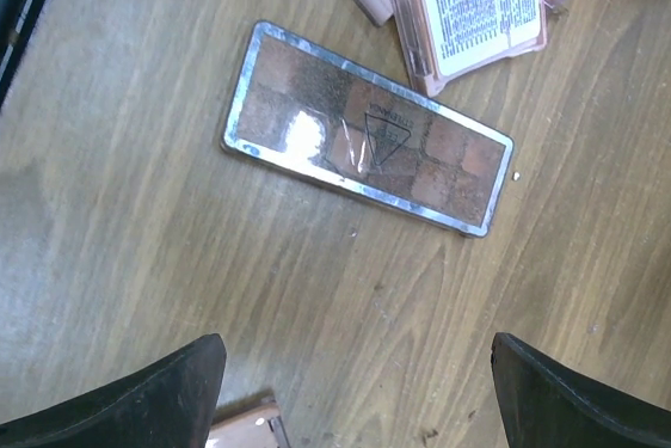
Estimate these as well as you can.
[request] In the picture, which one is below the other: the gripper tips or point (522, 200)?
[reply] the gripper tips
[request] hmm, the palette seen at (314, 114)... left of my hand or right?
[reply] left
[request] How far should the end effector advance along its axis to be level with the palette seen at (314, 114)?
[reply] 9.8 centimeters
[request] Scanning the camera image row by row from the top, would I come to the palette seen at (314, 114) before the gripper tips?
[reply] yes
